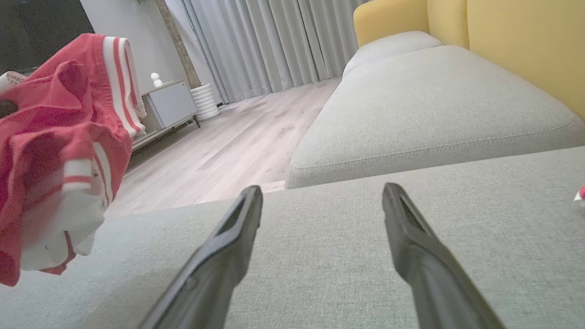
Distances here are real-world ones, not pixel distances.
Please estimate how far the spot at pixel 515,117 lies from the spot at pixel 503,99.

7.7 cm

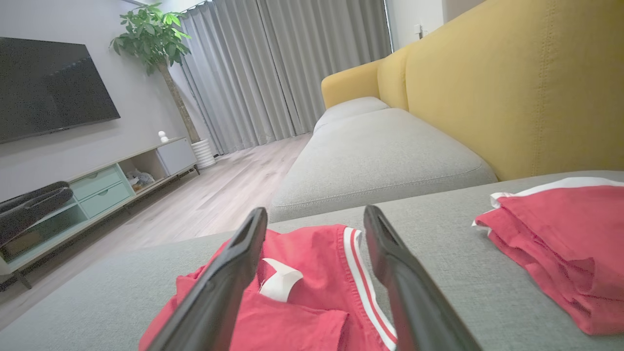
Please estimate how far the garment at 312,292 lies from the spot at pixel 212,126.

410.2 cm

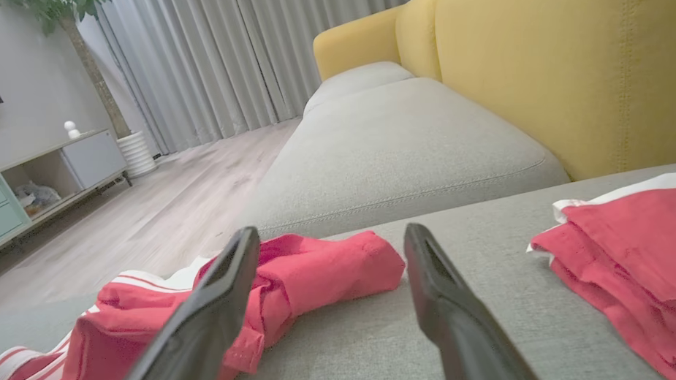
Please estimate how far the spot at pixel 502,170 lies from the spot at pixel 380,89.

86.8 cm

